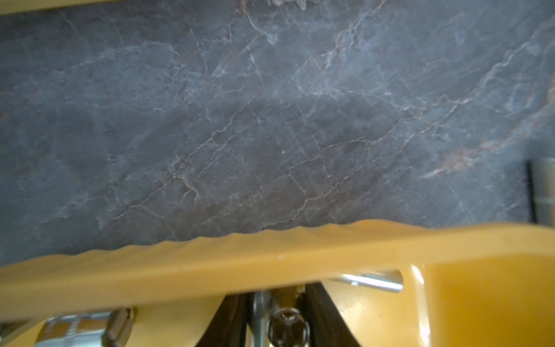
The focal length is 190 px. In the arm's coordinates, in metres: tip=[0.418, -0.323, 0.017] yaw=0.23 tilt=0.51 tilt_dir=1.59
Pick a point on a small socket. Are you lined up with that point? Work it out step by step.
Small socket: at (288, 328)
Going straight down, the gripper lands at: (275, 285)
Offset right in the picture ≈ 0.001 m
Offset up in the picture ≈ -0.003 m
Picture right, in the arm's axes = (cos(yaw), sin(yaw)) = (cos(0.23), sin(0.23)) = (0.974, 0.228)
Picture up, in the arm's axes = (-sin(yaw), cos(yaw)) = (-0.228, 0.974)
Move = offset right · picture right + offset up · picture up = 0.001 · (0.974, 0.228) + (-0.003) · (-0.228, 0.974) = (0.002, -0.003) m
New position = tip + move = (0.418, -0.323) + (0.002, -0.003) = (0.420, -0.326) m
Length of the move = √(0.002² + (-0.003)²) = 0.004 m
Lined up (within 0.02 m)? 0.004 < 0.02, so yes
